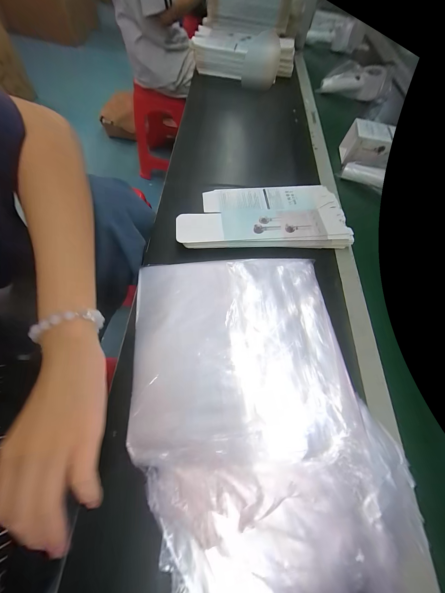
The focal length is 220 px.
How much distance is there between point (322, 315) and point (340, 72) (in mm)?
663

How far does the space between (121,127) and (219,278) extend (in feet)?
4.94

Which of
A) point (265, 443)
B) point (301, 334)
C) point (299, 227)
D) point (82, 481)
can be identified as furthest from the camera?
point (299, 227)

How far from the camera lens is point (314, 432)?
21.6 centimetres

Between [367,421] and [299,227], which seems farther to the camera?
[299,227]

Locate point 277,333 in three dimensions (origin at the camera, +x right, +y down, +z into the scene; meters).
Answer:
(0.067, 0.045, 0.263)

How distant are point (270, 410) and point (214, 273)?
177mm

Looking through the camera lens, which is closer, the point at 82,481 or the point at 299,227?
the point at 82,481

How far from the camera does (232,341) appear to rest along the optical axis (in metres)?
0.25

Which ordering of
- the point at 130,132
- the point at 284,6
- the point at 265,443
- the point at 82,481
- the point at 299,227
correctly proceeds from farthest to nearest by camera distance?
the point at 130,132 → the point at 284,6 → the point at 299,227 → the point at 265,443 → the point at 82,481

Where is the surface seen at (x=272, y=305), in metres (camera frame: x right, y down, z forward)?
(0.065, 0.012, 0.282)

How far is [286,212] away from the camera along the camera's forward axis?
35.7 centimetres

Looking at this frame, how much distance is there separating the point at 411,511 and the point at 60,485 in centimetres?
31.7

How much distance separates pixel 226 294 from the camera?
0.28 meters

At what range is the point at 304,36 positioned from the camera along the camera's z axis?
2.046 ft

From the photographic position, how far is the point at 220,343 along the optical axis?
9.81 inches

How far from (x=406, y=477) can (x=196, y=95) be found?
0.86 meters

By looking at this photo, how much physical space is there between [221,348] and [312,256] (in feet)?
0.70

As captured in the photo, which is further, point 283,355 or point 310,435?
point 283,355

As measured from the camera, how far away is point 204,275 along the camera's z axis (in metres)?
0.30

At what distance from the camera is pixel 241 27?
20.25 inches

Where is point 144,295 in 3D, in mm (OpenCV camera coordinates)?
(-108, -1, 302)

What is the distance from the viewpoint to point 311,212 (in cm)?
35.7
